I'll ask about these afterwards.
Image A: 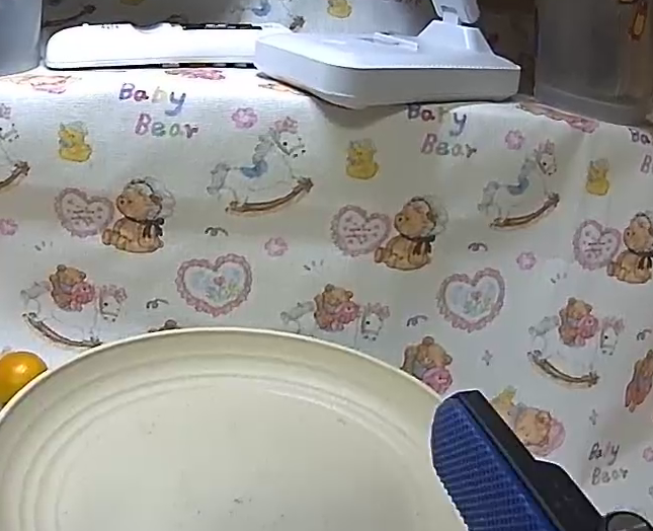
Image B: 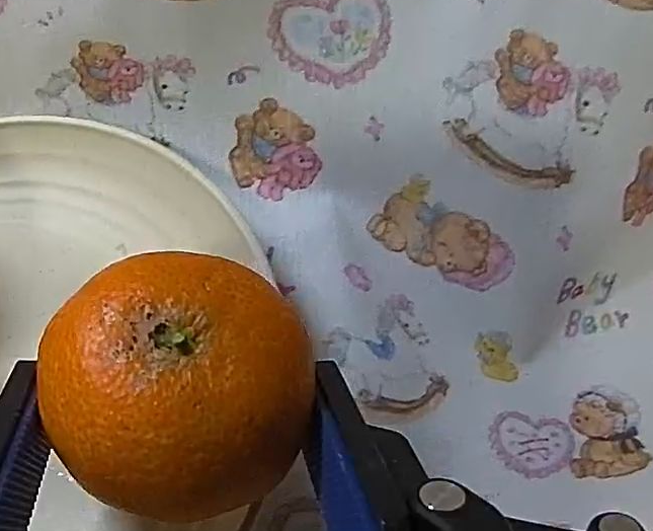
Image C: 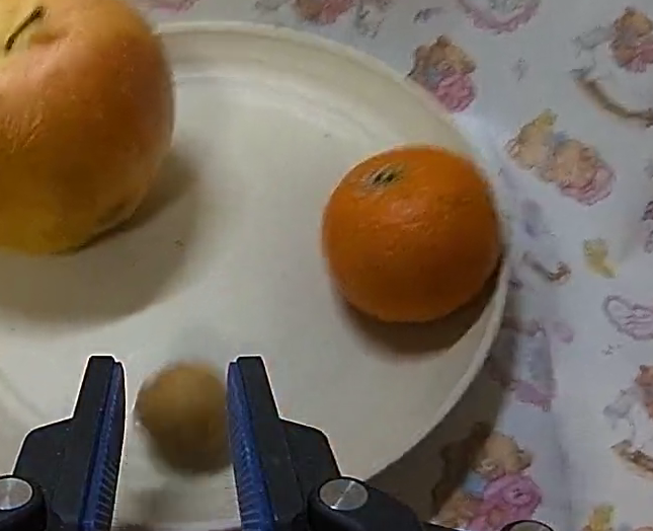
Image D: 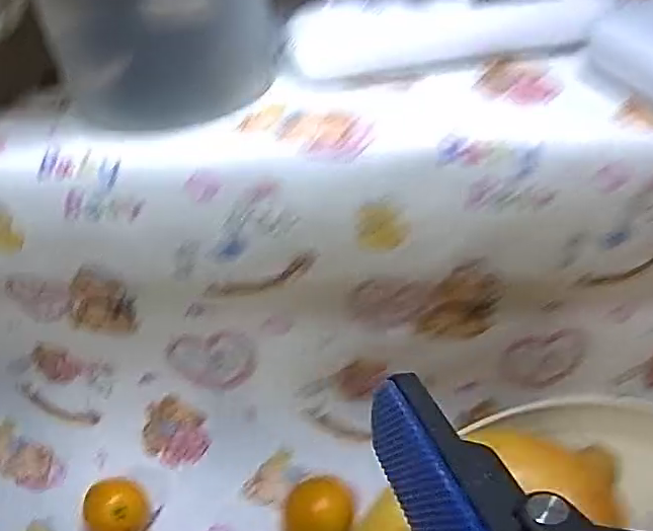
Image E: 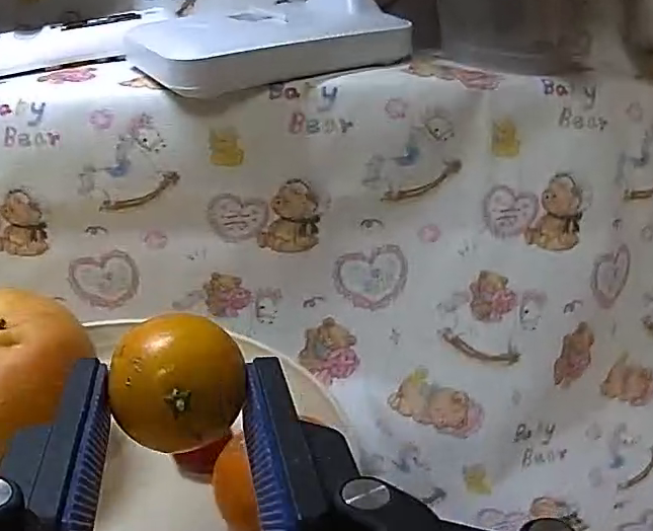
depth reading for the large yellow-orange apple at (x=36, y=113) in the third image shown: 13.1 centimetres
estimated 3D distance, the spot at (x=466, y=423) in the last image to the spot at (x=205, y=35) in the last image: 21.6 centimetres
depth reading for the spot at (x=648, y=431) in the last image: 30.3 centimetres
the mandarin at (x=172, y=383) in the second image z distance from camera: 8.9 centimetres
